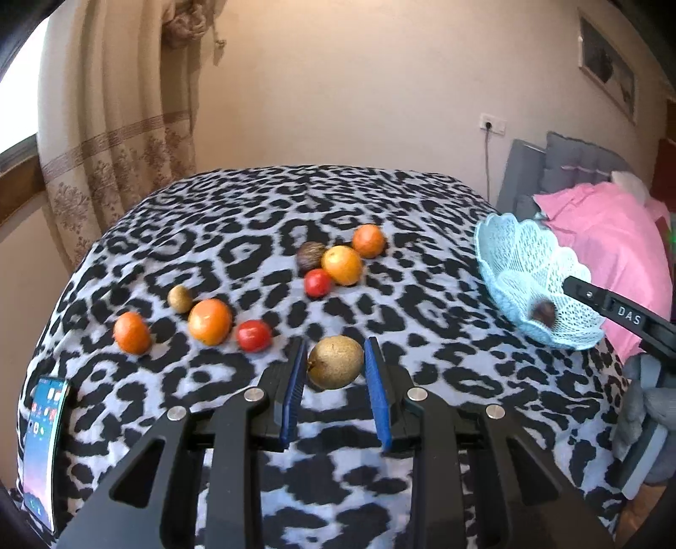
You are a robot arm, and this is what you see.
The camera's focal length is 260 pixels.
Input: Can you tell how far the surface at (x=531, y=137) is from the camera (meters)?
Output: 1.039
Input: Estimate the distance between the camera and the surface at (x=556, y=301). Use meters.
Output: 0.269
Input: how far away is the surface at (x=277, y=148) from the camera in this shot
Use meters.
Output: 1.114
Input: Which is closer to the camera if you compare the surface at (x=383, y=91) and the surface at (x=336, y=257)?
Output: surface at (x=336, y=257)
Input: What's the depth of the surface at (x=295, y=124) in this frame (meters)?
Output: 1.050
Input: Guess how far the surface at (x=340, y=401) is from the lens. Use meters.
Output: 0.181
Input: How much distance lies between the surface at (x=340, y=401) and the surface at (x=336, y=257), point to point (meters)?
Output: 0.137
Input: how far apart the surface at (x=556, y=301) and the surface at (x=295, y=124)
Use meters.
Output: 1.192
